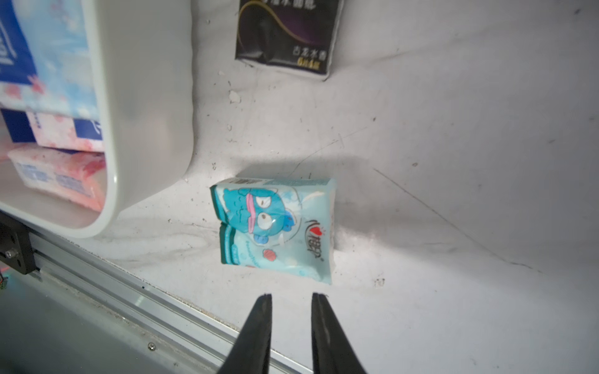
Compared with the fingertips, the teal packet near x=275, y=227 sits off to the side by 1.0 cm left.
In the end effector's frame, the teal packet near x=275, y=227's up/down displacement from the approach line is 2.0 cm up.
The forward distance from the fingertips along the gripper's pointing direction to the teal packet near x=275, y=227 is 2.9 cm.
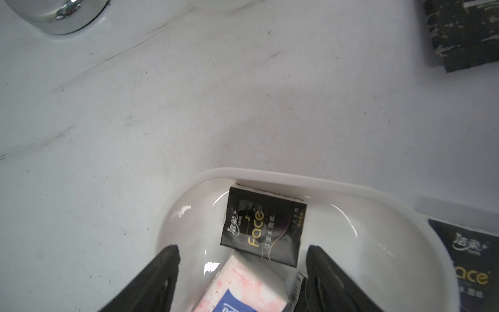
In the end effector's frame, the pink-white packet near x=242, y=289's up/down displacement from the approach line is 5.4 cm down.
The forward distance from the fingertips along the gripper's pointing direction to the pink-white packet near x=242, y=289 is 1.3 cm.
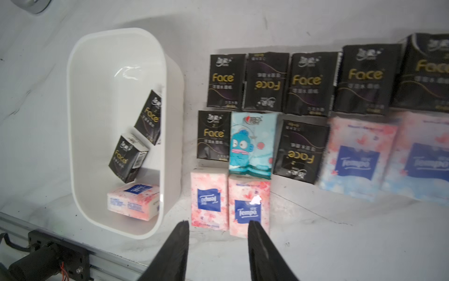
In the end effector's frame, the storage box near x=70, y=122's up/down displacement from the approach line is 1.2 cm up.
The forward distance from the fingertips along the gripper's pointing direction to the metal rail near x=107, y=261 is 12.0 cm.
